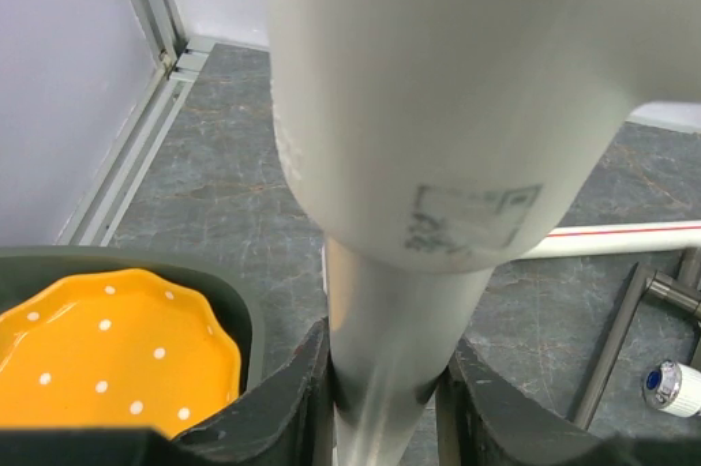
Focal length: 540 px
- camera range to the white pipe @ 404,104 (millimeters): 51
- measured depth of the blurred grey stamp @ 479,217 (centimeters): 6.1
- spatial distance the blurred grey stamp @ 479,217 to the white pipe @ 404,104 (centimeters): 1.7
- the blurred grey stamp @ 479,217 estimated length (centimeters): 1.3
